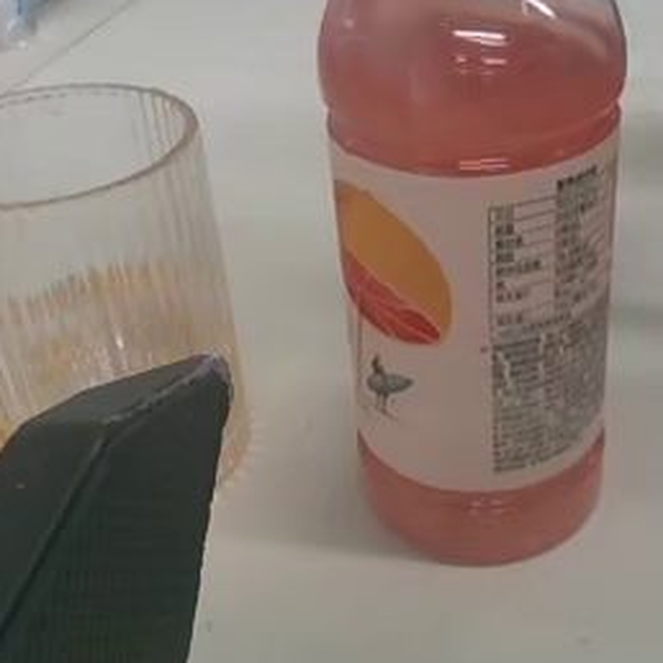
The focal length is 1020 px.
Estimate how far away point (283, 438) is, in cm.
28.4
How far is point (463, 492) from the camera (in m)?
0.231
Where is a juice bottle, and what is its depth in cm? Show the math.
Position in the image: (471, 32)
Opposite edges: (330, 114), (618, 114)
Size in the image = 618 - 330 = 288 px
Actual size ≈ 5.6 cm
Depth = focal length × actual size / size in the image = 1020 × 5.6 / 288 = 19.8 cm
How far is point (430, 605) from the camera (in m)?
0.233
